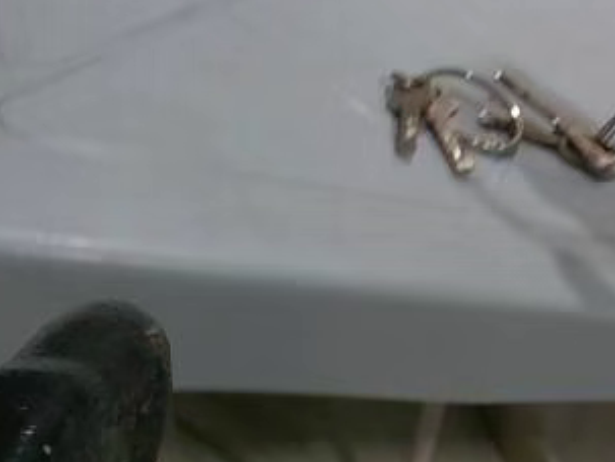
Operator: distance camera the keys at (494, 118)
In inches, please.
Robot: ~11.7 in
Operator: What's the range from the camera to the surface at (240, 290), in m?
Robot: ~0.182 m
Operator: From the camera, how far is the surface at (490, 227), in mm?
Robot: ~239 mm
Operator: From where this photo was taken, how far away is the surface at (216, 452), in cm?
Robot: ~99.9 cm
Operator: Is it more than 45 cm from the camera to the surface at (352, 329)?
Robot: no
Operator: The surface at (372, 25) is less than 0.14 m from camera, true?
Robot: no
